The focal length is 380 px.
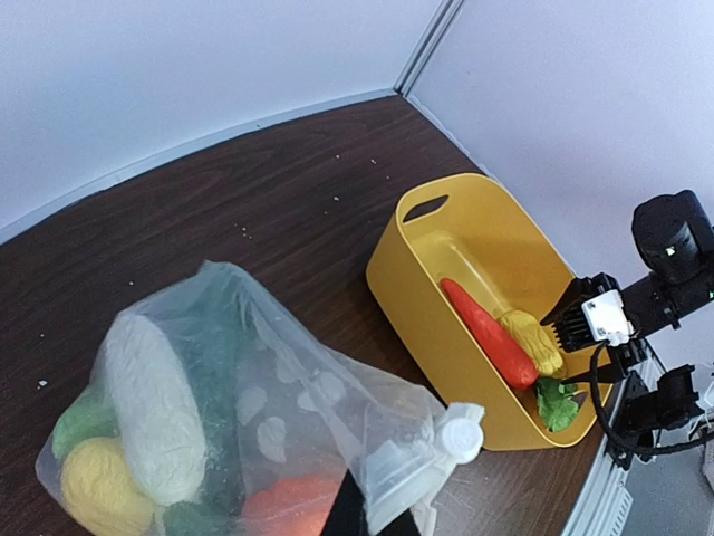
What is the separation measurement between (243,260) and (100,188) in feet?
0.681

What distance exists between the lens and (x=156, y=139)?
415 mm

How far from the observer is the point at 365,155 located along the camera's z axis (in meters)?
0.563

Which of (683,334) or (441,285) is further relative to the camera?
(683,334)

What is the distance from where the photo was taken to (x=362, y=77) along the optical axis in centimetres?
63.3

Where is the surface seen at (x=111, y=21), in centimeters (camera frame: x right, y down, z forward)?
(-24.7, -24.9, 24.6)

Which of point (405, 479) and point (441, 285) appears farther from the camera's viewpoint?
point (441, 285)

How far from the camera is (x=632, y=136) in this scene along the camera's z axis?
0.497 metres

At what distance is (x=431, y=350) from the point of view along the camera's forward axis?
1.233ft

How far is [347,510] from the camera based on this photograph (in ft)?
0.219

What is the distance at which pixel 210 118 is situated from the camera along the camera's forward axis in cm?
46.1

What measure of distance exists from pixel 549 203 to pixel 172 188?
0.645m

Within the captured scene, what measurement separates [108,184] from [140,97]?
0.365 ft

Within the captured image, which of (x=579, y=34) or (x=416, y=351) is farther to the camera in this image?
(x=579, y=34)

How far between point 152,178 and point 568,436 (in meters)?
0.555

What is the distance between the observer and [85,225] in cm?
33.9

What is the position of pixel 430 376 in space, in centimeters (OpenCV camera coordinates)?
(6.9, 10.5, 39.3)
